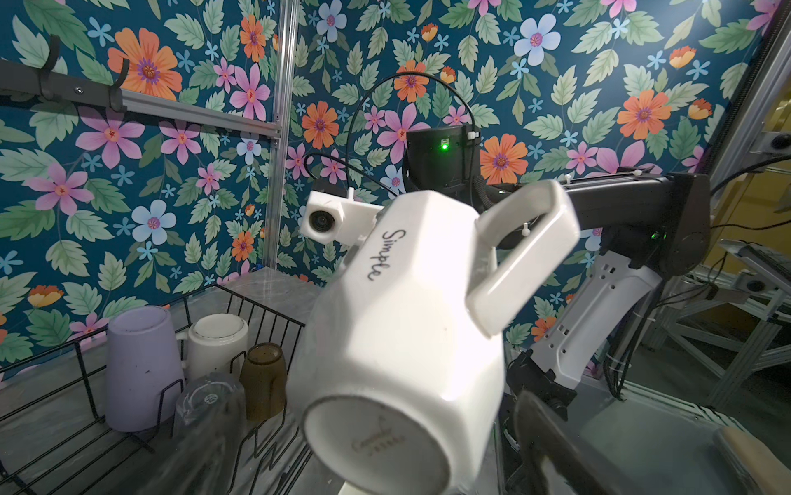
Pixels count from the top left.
- To back off from the white cup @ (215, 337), should the gripper head left or right in the camera's view?
- right
- Should the camera pan right to bring the lavender tumbler to the centre of the shot?
- no
- To measure how far the lavender tumbler is from the gripper, holding the tape's zero end at the lavender tumbler, which way would the tape run as seen from the camera, left or right?
- right
